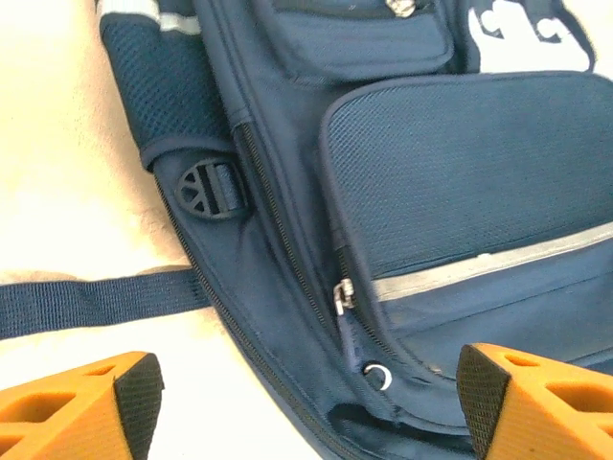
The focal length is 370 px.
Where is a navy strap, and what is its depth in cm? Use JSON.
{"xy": [96, 303], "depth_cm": 19.1}
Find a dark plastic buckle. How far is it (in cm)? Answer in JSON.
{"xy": [205, 188], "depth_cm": 18.4}
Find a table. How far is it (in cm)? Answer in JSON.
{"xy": [57, 172], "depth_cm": 19.2}
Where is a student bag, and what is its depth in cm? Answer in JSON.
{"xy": [460, 172], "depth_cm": 19.7}
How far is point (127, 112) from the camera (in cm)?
18.1
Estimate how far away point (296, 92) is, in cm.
18.7
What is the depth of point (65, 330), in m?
0.184
